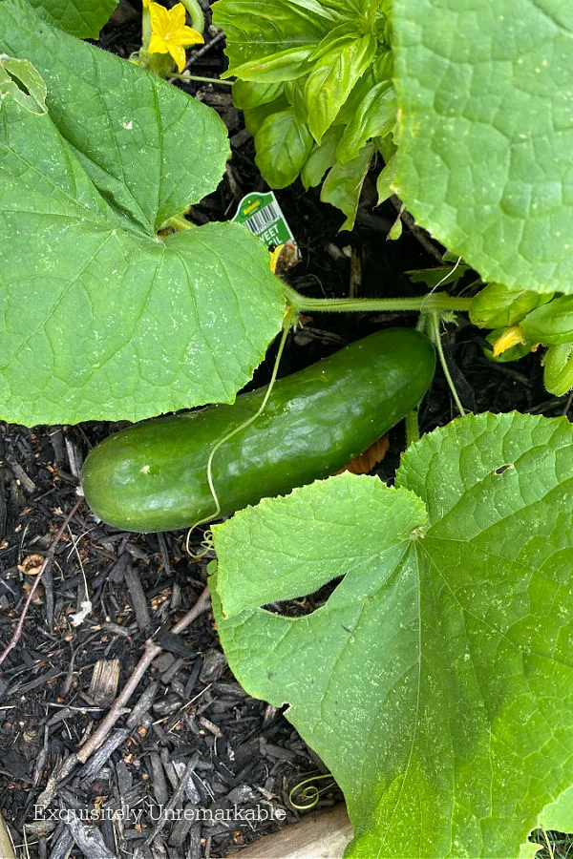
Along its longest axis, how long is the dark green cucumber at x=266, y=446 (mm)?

209 millimeters, roughly.

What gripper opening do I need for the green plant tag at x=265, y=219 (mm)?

Close to 24 millimeters.

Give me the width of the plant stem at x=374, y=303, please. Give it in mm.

I'd put it at 7 millimeters.

